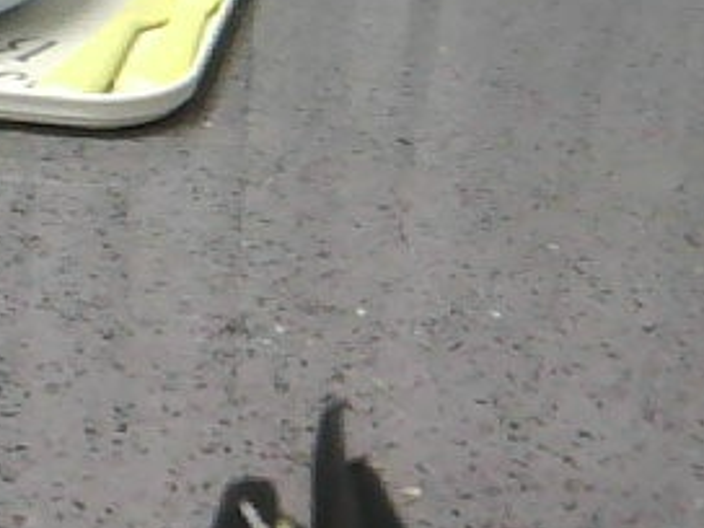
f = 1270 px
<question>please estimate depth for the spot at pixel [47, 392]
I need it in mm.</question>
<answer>283 mm</answer>
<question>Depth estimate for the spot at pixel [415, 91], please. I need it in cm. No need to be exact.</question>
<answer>47 cm</answer>
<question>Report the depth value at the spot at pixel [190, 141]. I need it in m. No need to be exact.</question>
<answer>0.41 m</answer>
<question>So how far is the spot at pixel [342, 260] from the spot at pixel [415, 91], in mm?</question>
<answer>136 mm</answer>
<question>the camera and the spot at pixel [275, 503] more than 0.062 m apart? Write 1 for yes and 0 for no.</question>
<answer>1</answer>
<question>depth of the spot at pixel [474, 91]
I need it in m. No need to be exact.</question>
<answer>0.47 m</answer>
